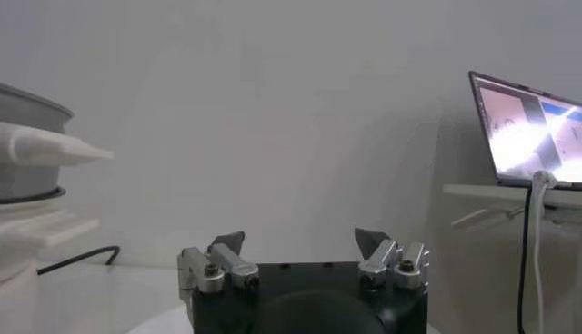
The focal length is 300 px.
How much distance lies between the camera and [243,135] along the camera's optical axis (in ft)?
1.926

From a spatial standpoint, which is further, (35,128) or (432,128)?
(432,128)

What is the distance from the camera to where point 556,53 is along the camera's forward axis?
0.822 metres

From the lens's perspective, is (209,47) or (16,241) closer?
(16,241)

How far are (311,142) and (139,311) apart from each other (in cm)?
41.5

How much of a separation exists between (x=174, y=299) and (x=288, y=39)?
511mm

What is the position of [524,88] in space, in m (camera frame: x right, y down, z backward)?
(0.534, -0.191, -0.693)

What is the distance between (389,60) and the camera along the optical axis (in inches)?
26.79

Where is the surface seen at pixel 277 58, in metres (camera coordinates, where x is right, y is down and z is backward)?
(-0.033, -0.226, -0.607)

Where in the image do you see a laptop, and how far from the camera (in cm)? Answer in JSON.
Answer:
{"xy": [527, 128], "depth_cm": 64.3}

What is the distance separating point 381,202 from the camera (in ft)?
2.193

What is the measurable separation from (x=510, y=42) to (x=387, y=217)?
1.887ft

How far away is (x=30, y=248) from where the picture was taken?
195 millimetres

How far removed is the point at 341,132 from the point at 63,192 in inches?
19.61

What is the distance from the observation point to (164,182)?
549 mm

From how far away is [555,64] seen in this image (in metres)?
0.819

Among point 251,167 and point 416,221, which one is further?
point 416,221

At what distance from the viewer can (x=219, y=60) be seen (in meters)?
0.573
